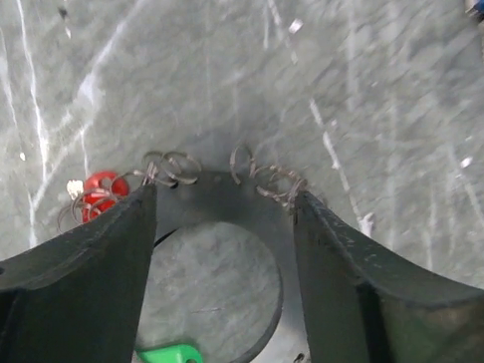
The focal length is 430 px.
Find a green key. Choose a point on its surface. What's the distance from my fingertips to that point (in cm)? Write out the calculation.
Where the fingertips would meet: pixel (224, 196), depth ≈ 14.9 cm
Green key: pixel (173, 360), depth ≈ 22.5 cm
Forward = object depth - fingertip depth = 22.5 - 14.9 = 7.6 cm
Right of the fingertips ≈ -3.0 cm
Down from the fingertips ≈ 9.5 cm
Total distance = sqrt(forward^2 + right^2 + down^2) = sqrt(7.6^2 + (-3.0)^2 + 9.5^2) = 12.5 cm
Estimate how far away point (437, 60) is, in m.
0.275
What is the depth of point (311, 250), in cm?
11.4
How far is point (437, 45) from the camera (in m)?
0.275
